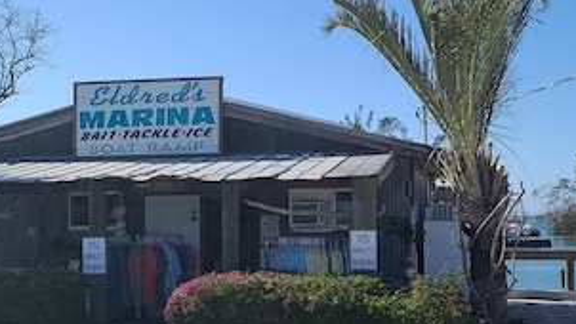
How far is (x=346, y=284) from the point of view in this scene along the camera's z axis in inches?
353

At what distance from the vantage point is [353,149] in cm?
1249

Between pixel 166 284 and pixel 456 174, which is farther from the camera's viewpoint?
pixel 166 284

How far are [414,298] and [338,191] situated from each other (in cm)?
456

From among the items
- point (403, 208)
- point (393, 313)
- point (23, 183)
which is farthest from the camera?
point (403, 208)

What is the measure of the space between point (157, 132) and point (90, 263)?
309 centimetres

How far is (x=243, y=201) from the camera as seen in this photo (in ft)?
43.1

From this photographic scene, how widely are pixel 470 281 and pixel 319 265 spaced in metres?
2.95

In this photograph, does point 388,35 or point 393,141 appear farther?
point 393,141

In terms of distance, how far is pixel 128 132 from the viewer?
1338 cm

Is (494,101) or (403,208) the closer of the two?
(494,101)

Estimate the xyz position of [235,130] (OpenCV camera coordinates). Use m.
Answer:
(-0.84, -0.51, 13.14)

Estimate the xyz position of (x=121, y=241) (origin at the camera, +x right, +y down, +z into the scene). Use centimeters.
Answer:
(-265, 125, 1298)

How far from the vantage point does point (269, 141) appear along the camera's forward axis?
12954 mm

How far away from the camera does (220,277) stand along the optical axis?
9.54 metres

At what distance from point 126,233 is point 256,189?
2.36 metres

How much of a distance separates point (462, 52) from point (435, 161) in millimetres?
2502

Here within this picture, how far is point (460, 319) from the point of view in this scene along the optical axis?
8.43 meters

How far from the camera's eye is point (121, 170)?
11525 mm

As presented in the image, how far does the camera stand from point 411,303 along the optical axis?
28.1ft

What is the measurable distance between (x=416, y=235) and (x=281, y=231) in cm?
232

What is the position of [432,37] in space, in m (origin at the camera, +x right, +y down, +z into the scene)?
(1.69, -1.47, 9.57)

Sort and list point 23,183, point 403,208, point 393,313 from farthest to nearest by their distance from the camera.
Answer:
1. point 403,208
2. point 23,183
3. point 393,313
